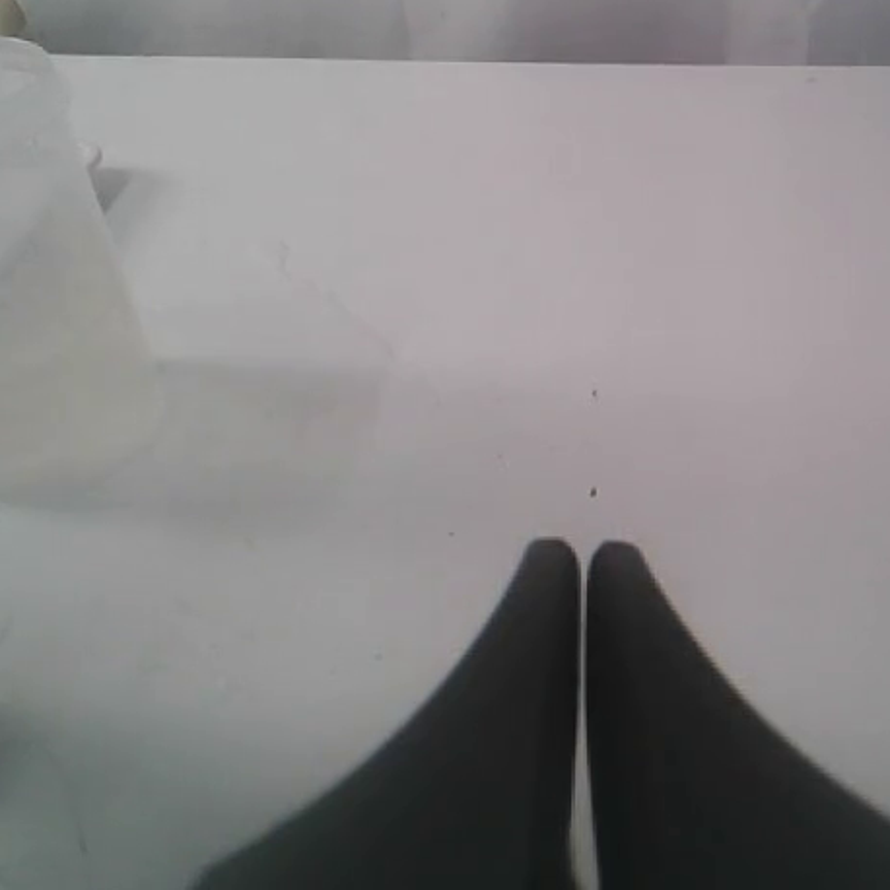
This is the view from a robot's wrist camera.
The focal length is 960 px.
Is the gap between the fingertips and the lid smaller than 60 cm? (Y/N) Y
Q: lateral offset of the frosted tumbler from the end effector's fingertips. Roughly 17.1 cm left for the frosted tumbler.
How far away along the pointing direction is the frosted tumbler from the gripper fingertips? Around 20.2 cm to go.
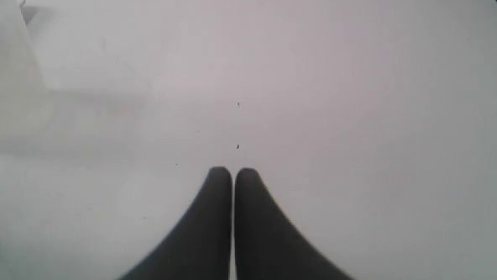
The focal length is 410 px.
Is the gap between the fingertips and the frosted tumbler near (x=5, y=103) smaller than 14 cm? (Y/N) N
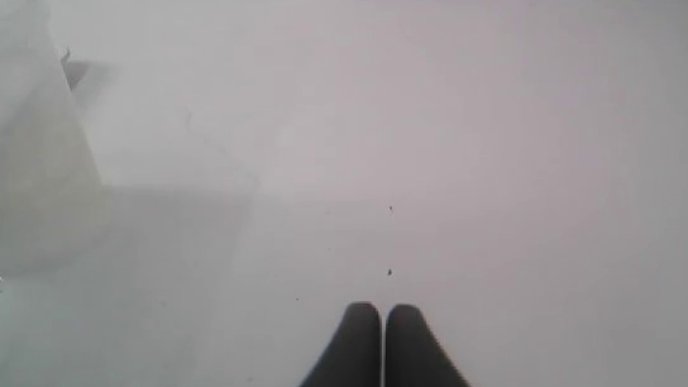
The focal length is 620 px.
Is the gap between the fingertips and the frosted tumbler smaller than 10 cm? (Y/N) N
